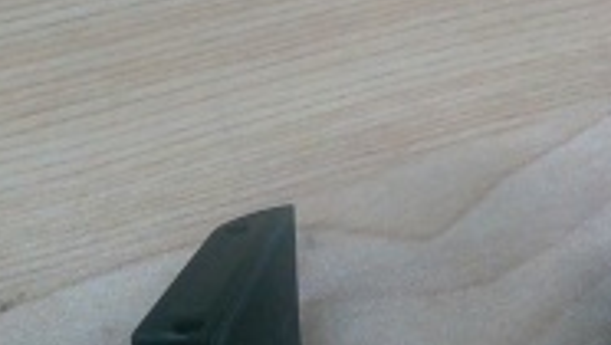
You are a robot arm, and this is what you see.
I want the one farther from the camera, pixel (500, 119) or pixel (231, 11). Pixel (231, 11)
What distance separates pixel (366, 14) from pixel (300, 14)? 13 mm
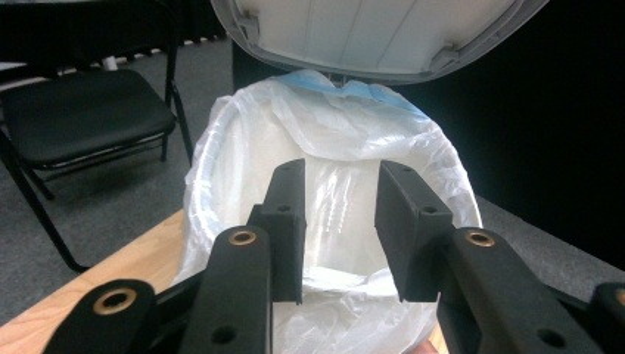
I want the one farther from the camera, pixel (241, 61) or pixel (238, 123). Pixel (241, 61)
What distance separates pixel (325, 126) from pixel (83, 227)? 1153 mm
